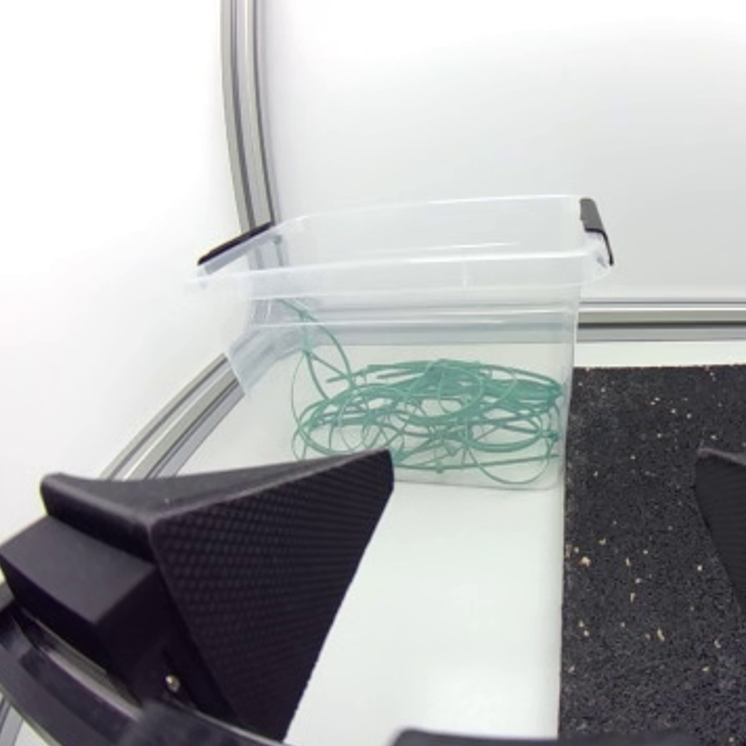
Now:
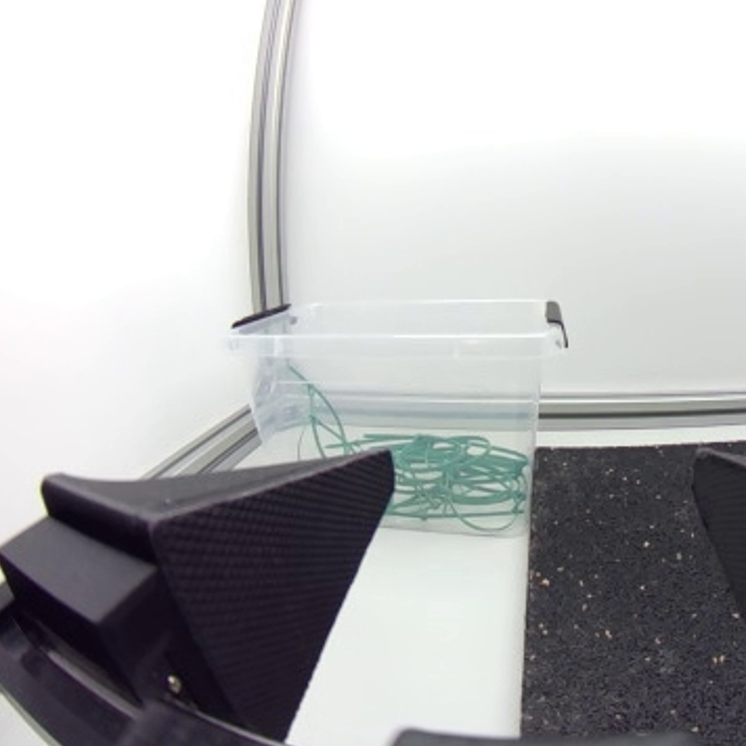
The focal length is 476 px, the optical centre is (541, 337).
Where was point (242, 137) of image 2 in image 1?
[211, 41]
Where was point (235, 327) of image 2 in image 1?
[202, 263]
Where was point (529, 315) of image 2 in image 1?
[561, 217]
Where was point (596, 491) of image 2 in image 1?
[641, 428]
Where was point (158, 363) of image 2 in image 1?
[132, 312]
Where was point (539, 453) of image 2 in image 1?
[574, 376]
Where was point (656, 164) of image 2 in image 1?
[704, 38]
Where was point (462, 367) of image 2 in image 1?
[475, 298]
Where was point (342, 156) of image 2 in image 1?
[329, 44]
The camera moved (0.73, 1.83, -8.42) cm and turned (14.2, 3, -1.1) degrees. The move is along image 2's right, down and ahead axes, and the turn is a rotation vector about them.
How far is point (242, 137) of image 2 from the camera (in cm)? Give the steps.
In image 1: (211, 41)
Lens distortion: too large to triangulate
Depth ≈ 50.4 cm
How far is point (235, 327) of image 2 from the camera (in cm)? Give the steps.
In image 1: (202, 263)
Lens distortion: too large to triangulate
Depth ≈ 35.6 cm
